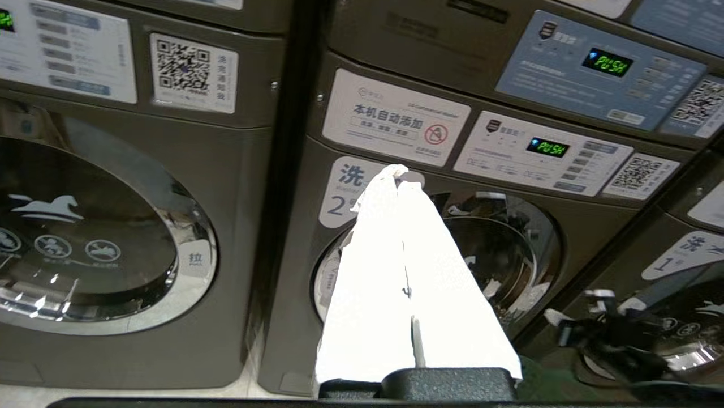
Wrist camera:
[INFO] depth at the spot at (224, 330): 35.3 in
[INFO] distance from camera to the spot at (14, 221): 24.5 in
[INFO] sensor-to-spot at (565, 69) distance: 18.5 in
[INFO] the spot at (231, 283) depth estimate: 30.9 in
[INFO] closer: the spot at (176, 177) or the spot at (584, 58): the spot at (584, 58)
